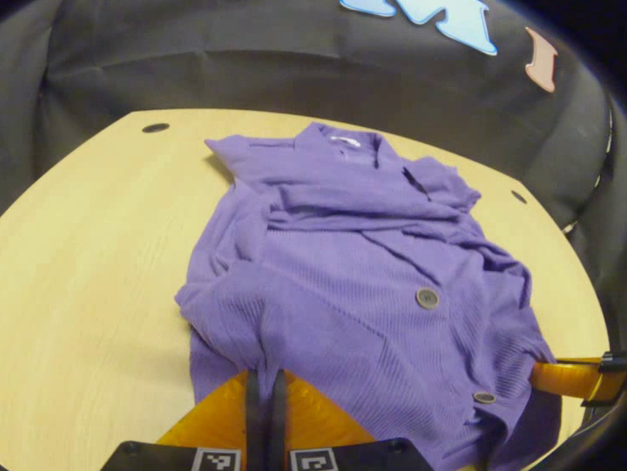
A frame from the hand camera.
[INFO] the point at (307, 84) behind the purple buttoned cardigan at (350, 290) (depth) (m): 0.314
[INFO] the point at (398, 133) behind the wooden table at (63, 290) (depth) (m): 0.462
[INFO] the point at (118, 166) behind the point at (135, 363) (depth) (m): 0.189
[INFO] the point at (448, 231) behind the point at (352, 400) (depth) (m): 0.161
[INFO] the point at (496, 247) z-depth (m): 0.295
